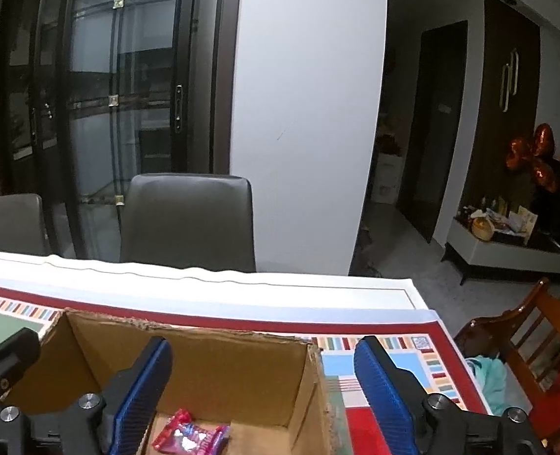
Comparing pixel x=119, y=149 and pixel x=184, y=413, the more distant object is pixel x=119, y=149.
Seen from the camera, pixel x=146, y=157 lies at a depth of 132 centimetres.
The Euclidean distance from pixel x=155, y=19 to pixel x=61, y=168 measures 89 centimetres.
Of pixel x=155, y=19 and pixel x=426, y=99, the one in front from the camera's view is pixel x=155, y=19.
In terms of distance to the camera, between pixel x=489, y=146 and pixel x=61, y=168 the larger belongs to pixel x=489, y=146.
